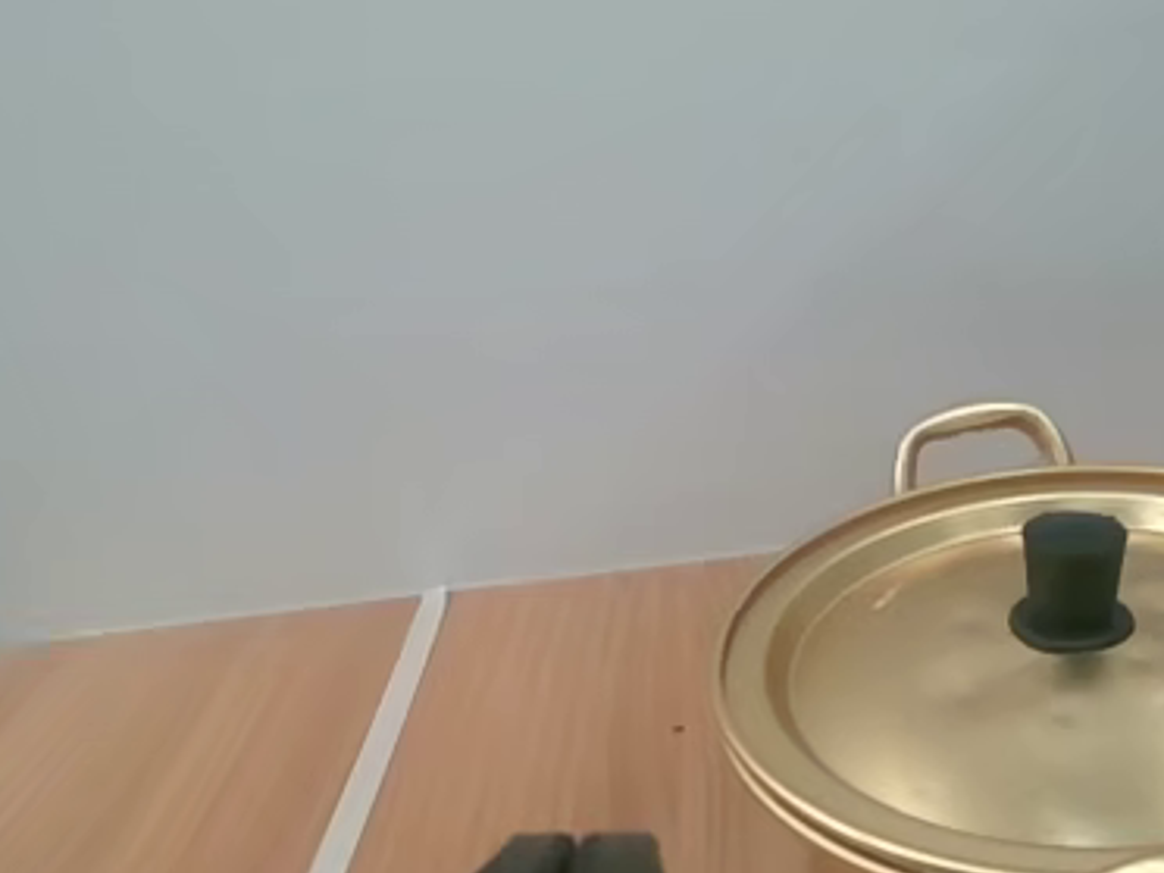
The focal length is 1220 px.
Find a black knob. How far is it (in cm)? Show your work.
Location: (1074, 577)
Endpoints: (1071, 511), (1071, 652)
Apparent size = 652 - 511 = 141 px
Physical size: about 3.2 cm
Depth = focal length * physical size / apparent size = 1220 * 3.2 / 141 = 27.7 cm
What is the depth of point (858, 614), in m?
0.316
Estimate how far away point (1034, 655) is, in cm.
27.3
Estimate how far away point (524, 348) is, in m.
0.462
